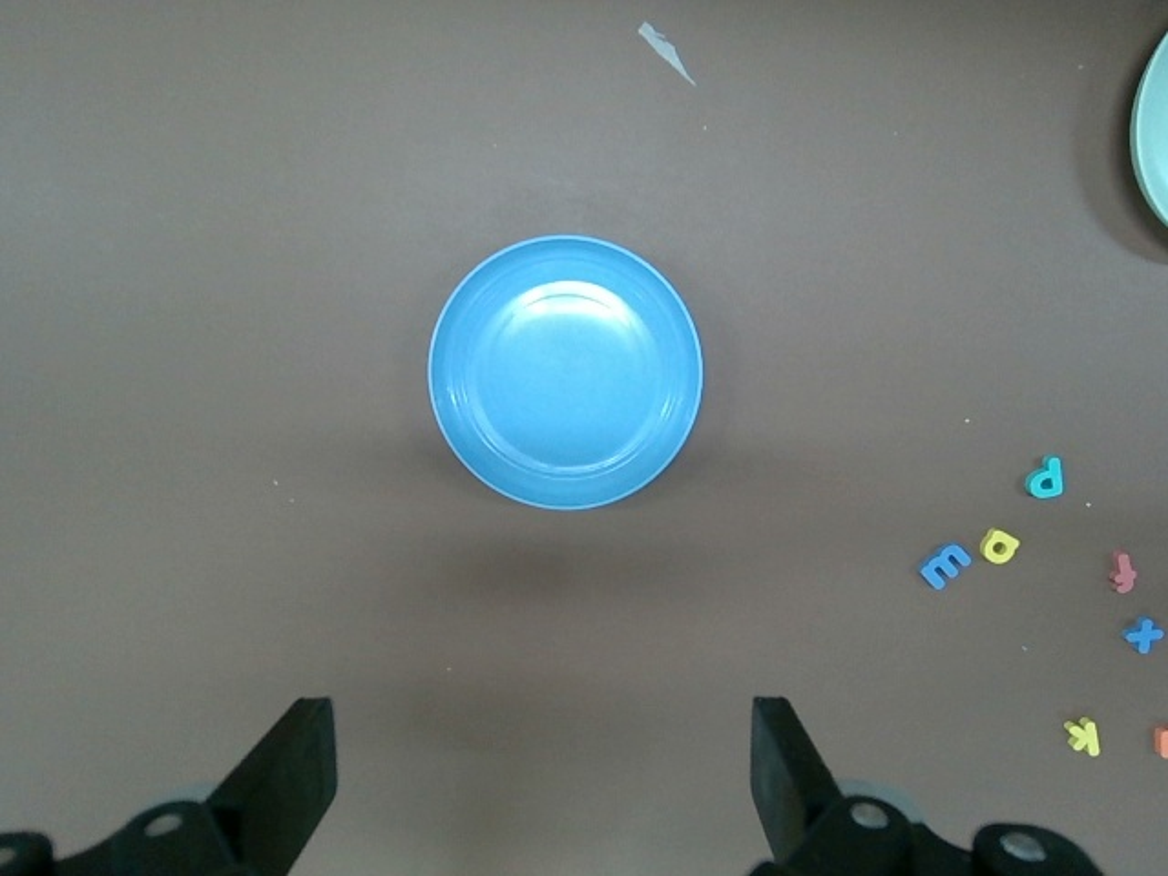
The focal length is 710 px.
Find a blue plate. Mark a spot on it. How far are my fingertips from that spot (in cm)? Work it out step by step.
Where the fingertips would meet: at (545, 713), depth ≈ 16.4 cm
Blue plate: at (566, 351), depth ≈ 52.3 cm
Ahead = object depth - fingertip depth = 52.3 - 16.4 = 35.9 cm
Right of the fingertips ≈ -0.7 cm
Down from the fingertips ≈ -13.2 cm
Straight-line distance = √(ahead² + right² + down²) = √(35.9² + (-0.7)² + (-13.2)²) = 38.3 cm
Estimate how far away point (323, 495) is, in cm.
54.7
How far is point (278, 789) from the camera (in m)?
0.123
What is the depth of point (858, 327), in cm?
52.9
